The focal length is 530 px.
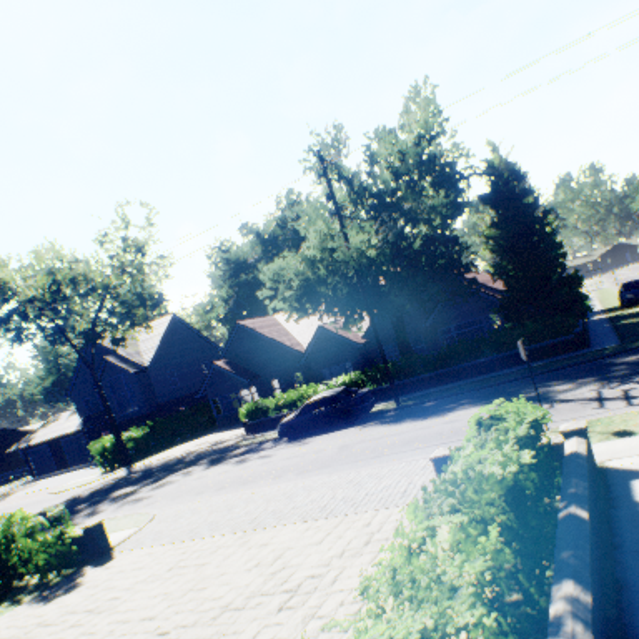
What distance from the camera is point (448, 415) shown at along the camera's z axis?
1865 centimetres

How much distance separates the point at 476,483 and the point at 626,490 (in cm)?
413

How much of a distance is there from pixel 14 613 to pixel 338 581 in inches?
348

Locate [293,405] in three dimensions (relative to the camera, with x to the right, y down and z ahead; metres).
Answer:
(-1.42, 5.10, 30.59)

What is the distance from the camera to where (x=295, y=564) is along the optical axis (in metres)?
9.47

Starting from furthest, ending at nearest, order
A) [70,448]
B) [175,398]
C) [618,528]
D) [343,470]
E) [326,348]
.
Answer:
[70,448] > [175,398] > [326,348] > [343,470] > [618,528]

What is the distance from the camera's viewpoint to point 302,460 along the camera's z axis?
754 inches

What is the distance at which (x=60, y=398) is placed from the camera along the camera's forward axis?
78.8m

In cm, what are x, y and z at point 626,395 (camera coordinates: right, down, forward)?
(825, 206, 1356)

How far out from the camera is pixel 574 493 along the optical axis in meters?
6.54

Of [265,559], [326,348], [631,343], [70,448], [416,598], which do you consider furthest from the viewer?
[70,448]

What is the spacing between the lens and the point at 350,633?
653 cm

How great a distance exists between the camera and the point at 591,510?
6747mm

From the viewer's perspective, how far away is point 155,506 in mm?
19397

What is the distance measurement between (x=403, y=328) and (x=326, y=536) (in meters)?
20.5

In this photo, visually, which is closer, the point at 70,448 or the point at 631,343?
the point at 631,343

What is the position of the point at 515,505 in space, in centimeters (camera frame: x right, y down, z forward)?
(227, 216, 581)

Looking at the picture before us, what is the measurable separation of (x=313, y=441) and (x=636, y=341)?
13.8 metres

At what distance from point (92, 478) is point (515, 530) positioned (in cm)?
3650

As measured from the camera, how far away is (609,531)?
6674 mm

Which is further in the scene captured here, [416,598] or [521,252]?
[521,252]

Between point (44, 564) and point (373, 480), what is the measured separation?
8.82 meters

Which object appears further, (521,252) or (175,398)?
(175,398)
